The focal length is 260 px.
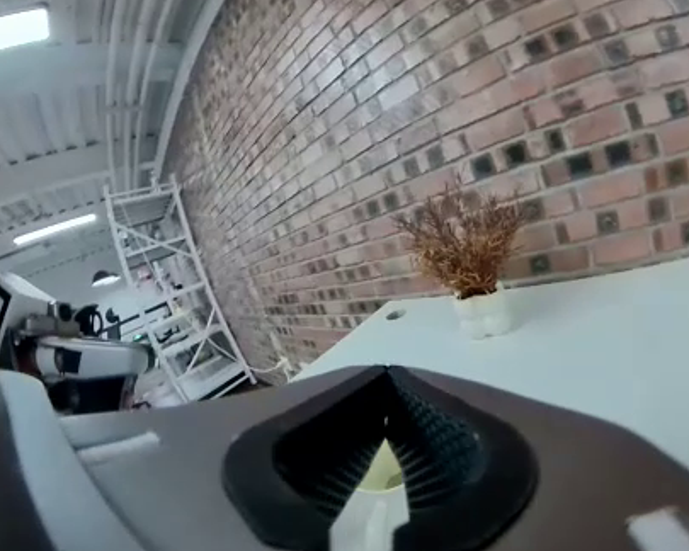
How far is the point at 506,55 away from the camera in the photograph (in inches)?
13.01

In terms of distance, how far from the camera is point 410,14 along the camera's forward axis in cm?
41.0

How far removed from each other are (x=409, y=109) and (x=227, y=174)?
1134 millimetres

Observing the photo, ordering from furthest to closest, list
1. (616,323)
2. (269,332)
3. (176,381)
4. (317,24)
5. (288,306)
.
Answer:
1. (176,381)
2. (269,332)
3. (288,306)
4. (317,24)
5. (616,323)

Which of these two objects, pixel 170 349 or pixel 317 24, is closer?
pixel 317 24

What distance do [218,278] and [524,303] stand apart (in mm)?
2106

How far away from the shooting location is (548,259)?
1.445 ft

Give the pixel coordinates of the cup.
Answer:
(375, 466)

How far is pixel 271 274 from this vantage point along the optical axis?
1317 millimetres

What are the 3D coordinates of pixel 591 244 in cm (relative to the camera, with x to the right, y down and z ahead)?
(48.3, -4.9, 36.7)

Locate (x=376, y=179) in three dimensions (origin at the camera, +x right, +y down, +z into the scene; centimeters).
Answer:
(8.4, -26.3, 66.8)

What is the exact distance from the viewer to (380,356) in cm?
51.7

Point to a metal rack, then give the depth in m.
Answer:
(159, 283), 2.300 m

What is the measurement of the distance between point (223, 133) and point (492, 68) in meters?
1.305

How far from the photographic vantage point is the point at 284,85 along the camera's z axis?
0.778 meters

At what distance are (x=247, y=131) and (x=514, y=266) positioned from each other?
45.98 inches

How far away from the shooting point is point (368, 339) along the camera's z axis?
2.012 ft

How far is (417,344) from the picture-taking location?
1.633 ft
